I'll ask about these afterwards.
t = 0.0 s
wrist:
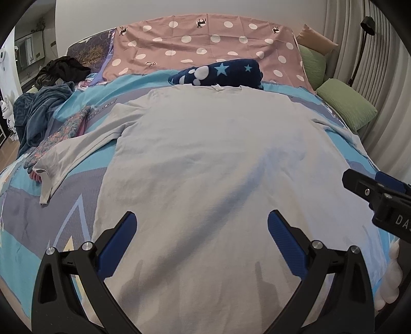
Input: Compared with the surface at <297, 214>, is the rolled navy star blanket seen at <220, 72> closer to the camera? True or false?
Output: False
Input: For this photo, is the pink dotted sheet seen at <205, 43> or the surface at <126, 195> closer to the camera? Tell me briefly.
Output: That's the surface at <126, 195>.
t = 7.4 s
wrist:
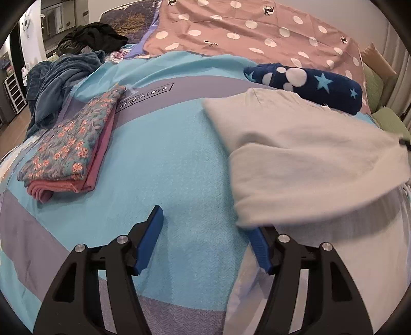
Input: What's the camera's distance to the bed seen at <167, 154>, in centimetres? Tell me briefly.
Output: 16.9 cm or so.
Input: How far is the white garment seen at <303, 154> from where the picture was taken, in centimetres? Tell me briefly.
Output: Close to 13.6 cm.
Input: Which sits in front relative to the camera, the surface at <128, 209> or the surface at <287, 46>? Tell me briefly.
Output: I'd say the surface at <128, 209>.
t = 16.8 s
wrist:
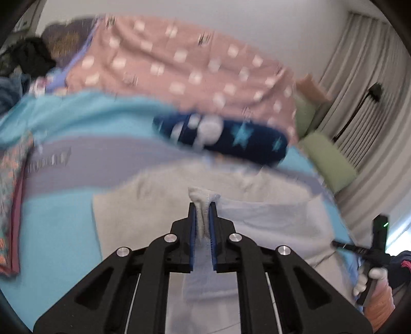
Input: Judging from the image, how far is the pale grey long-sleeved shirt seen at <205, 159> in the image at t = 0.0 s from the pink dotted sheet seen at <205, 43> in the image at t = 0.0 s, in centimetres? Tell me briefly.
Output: roughly 102.8 cm
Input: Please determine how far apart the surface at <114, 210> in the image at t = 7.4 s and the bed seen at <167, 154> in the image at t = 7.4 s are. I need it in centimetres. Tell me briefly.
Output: Roughly 8.5 cm.
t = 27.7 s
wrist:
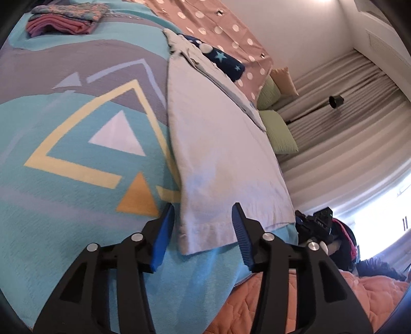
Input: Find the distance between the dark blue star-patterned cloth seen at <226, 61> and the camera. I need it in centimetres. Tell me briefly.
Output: Depth: 57.3 cm.
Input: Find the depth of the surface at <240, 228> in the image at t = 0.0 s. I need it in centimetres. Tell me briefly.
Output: 15.1 cm.
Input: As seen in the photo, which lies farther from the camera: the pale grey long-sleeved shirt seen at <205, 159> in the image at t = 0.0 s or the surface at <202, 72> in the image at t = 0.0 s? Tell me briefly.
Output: The surface at <202, 72> in the image at t = 0.0 s is deeper.
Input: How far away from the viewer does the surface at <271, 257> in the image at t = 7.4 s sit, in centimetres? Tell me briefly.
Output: 6.8 cm from the camera.
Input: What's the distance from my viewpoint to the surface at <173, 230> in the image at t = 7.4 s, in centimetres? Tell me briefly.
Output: The surface at <173, 230> in the image at t = 7.4 s sits about 11.3 cm away.
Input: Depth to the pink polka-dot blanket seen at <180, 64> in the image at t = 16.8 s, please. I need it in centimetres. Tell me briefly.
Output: Looks like 68.5 cm.
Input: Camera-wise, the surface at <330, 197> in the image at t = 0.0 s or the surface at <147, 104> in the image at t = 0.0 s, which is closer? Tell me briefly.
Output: Should be the surface at <330, 197> in the image at t = 0.0 s.
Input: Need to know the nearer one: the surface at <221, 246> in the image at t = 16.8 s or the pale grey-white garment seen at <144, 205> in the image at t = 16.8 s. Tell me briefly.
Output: The nearer one is the surface at <221, 246> in the image at t = 16.8 s.
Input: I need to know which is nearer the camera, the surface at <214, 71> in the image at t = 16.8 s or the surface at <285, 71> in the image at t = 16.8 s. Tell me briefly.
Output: It's the surface at <214, 71> in the image at t = 16.8 s.
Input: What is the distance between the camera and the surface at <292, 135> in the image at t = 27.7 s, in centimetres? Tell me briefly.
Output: About 141.7 cm from the camera.
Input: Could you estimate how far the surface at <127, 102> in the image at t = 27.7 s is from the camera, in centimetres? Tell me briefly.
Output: Somewhere near 12.5 cm.
